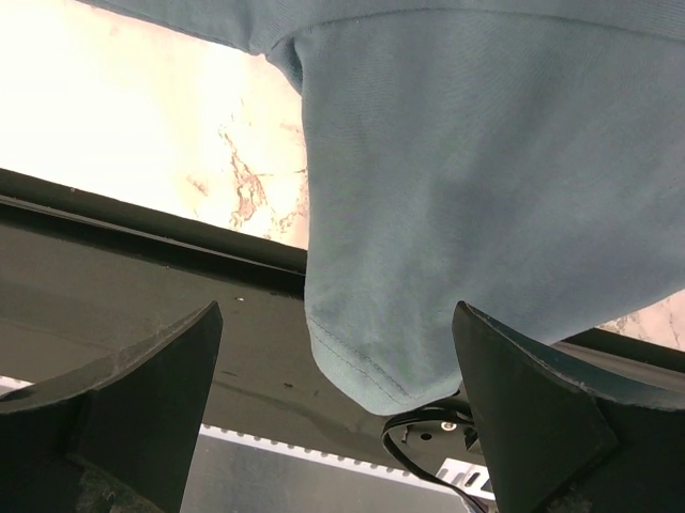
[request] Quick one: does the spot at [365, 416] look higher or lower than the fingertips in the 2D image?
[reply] Lower.
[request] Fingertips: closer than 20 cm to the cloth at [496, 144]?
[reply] Yep.
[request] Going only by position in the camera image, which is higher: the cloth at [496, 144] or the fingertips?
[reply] The cloth at [496, 144].
